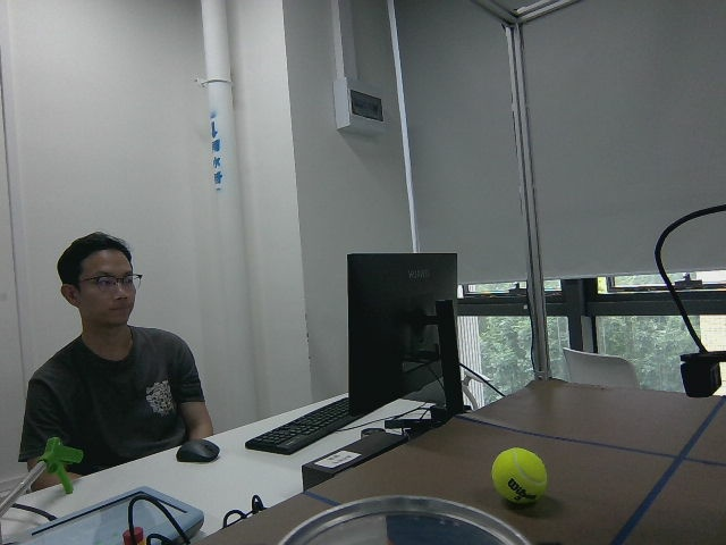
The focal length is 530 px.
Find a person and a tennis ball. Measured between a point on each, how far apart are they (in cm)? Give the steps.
Person: pixel (109, 386), depth: about 145.3 cm
Tennis ball: pixel (520, 477), depth: about 65.2 cm
Difference across the image: about 89.7 cm
Depth difference = 145.3 - 65.2 = 80.1 cm
Straight-line distance = sqrt(difference across the image^2 + depth difference^2) = sqrt(89.7^2 + 80.1^2) = 120.3 cm
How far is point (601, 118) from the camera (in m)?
2.462
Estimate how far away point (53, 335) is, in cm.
226.7
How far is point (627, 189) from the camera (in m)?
2.406
